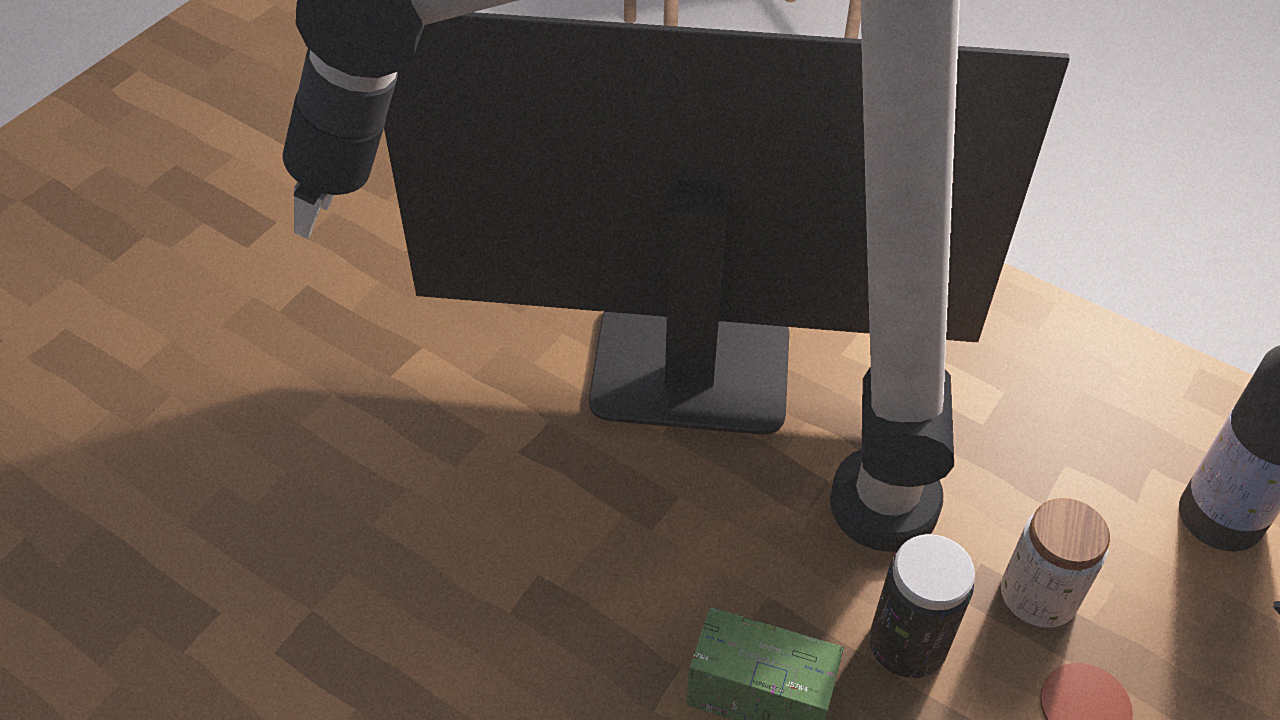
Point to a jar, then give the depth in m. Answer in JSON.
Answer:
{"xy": [921, 605], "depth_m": 1.162}

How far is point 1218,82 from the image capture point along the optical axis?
287.2 cm

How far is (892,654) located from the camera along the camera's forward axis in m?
1.243

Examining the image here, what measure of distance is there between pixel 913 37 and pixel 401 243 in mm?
884

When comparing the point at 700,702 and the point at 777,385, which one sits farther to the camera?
the point at 777,385

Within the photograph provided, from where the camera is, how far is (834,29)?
298.2 cm

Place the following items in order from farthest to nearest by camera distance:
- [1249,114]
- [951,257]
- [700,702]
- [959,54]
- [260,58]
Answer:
[1249,114]
[260,58]
[951,257]
[700,702]
[959,54]

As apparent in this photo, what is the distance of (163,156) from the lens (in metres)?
1.724

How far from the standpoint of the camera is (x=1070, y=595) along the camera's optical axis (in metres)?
1.247

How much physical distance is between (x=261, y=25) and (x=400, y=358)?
672mm

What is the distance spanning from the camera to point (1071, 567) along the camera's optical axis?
1212 mm

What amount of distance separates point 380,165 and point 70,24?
1.662m

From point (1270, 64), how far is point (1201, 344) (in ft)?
2.899

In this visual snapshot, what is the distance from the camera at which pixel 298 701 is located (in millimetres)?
1251

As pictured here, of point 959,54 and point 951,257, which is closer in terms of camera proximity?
point 959,54

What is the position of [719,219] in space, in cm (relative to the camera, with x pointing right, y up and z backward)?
(7.7, 13.6, -127.2)

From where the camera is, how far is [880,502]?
133.1 cm

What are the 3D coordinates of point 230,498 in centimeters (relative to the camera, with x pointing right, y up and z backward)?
(-43.4, -14.7, -139.3)
